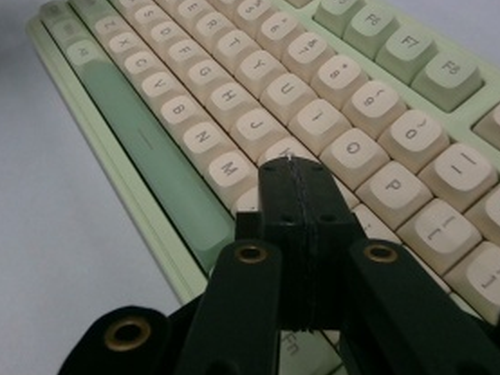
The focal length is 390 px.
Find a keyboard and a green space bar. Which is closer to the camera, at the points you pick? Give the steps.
Keyboard: pixel (228, 60), depth: about 17.3 cm
Green space bar: pixel (194, 208), depth: about 13.9 cm
Comparison: 13.9 < 17.3
Closer: green space bar
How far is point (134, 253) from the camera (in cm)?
16.3
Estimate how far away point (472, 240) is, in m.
0.114
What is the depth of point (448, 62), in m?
0.140
